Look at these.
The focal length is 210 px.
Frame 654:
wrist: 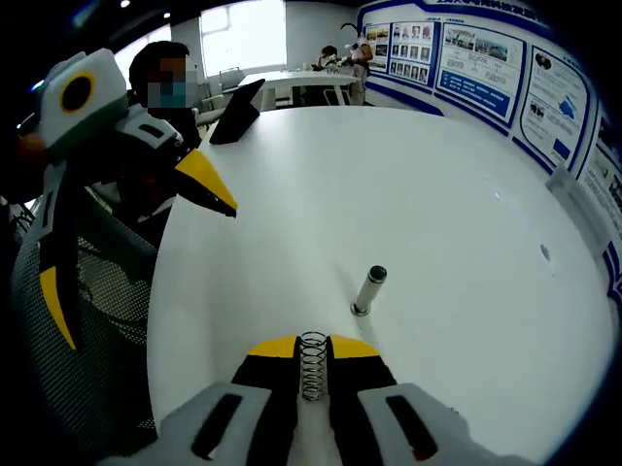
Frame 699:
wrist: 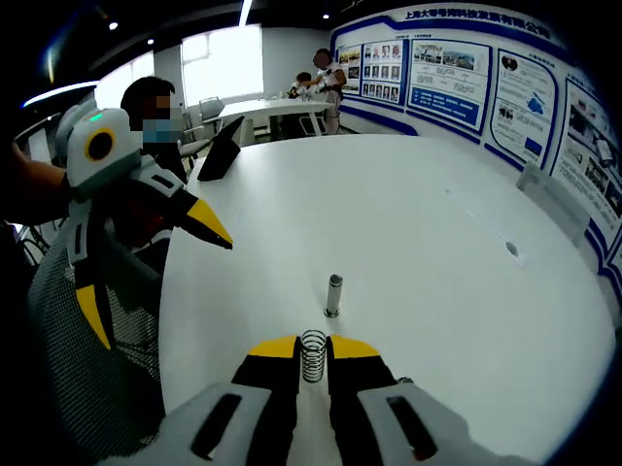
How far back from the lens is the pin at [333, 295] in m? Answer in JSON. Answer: {"result_m": 0.176}
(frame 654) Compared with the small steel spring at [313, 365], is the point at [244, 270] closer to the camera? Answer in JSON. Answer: {"result": false}
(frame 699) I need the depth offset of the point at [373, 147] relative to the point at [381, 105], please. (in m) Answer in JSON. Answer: {"result_m": -1.962}
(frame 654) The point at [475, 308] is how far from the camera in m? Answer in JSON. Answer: {"result_m": 0.155}
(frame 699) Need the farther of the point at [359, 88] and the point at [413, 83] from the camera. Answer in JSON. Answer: {"result": "point at [359, 88]"}
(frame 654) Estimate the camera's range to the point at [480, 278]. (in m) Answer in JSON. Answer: {"result_m": 0.176}
